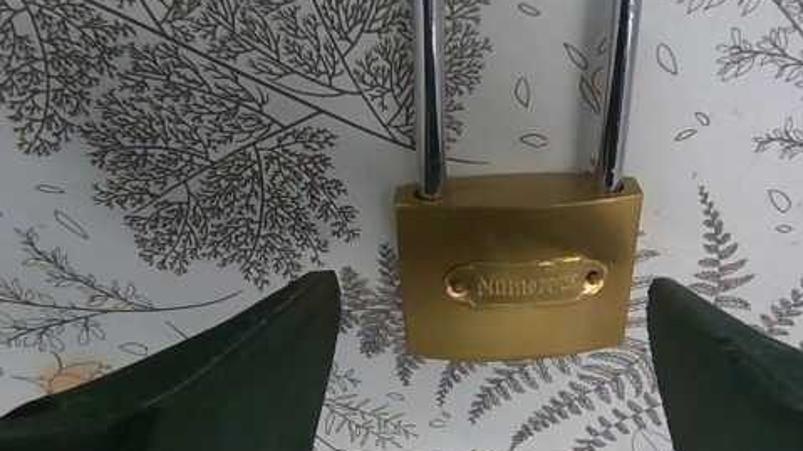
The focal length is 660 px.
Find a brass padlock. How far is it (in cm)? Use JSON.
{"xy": [515, 264], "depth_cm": 15.6}
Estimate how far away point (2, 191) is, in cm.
15.0
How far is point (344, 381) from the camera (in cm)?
18.7
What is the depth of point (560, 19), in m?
0.142
